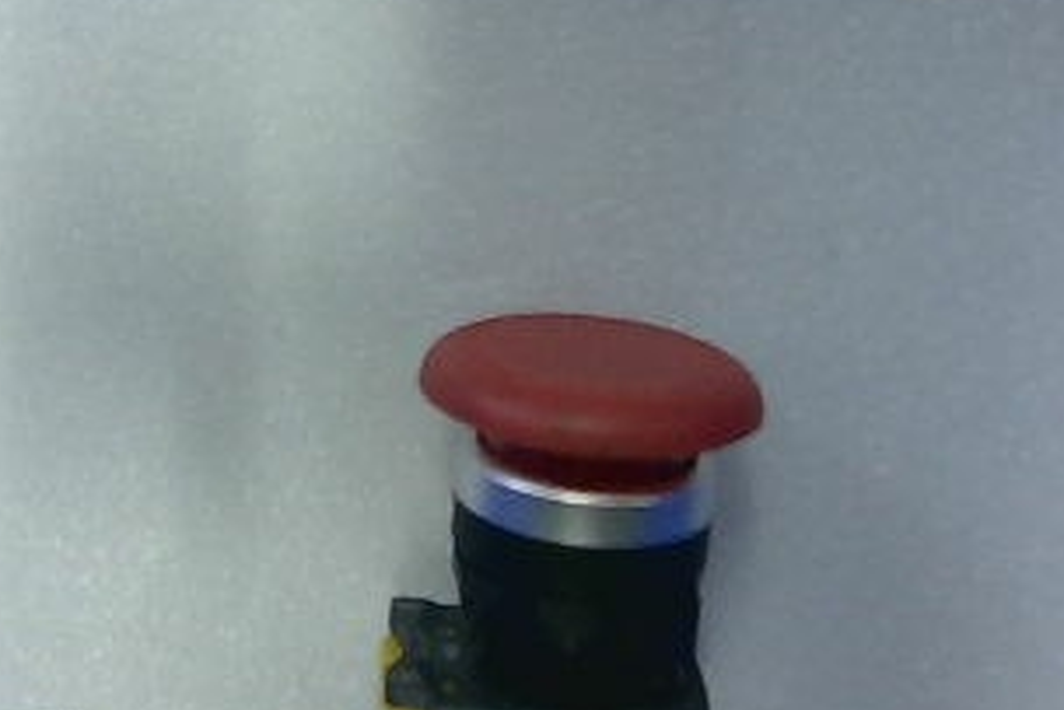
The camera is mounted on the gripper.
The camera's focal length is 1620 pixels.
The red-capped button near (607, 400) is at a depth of 17.2 centimetres.
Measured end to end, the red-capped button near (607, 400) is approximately 3.6 centimetres.
